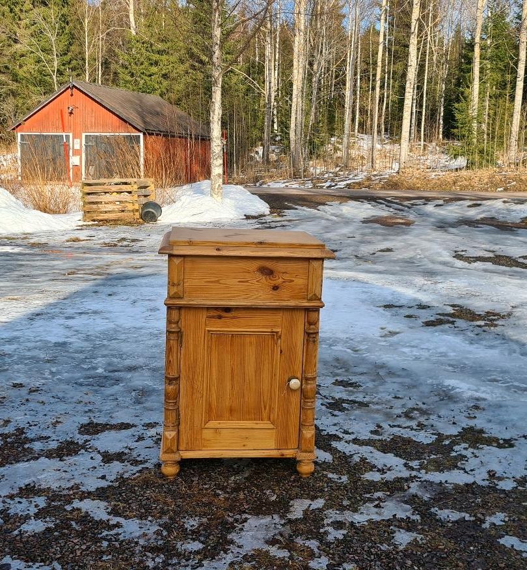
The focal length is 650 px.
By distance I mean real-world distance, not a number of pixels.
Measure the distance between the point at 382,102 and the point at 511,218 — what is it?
1573 inches

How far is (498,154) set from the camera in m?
31.1

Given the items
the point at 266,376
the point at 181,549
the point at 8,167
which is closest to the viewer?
the point at 181,549

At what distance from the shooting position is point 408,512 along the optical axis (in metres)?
3.18

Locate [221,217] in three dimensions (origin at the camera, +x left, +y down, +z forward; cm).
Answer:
(116, -186, 1783)

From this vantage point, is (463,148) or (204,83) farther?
(204,83)

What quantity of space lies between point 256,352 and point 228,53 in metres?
42.1

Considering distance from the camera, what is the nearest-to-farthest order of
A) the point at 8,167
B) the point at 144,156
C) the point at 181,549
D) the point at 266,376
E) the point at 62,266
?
1. the point at 181,549
2. the point at 266,376
3. the point at 62,266
4. the point at 8,167
5. the point at 144,156

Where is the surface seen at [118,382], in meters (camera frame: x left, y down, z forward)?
(1.11, 0.75, 4.95)

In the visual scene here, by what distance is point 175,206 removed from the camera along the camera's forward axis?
1908cm

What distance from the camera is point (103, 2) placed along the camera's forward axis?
52.7 m

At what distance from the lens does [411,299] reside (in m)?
8.20

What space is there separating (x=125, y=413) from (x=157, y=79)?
42171 mm

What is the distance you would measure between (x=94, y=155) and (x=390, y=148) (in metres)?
20.2

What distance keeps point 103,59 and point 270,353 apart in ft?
175

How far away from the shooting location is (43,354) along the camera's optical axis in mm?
5594

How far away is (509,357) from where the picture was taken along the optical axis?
18.9 feet

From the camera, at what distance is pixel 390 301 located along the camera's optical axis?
801 centimetres

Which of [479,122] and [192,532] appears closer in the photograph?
[192,532]

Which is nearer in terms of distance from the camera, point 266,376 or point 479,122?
point 266,376

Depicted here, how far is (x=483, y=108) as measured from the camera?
34625mm

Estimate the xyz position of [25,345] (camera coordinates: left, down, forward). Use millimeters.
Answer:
(2144, 544, 5820)

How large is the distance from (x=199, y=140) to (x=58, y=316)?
2615 cm
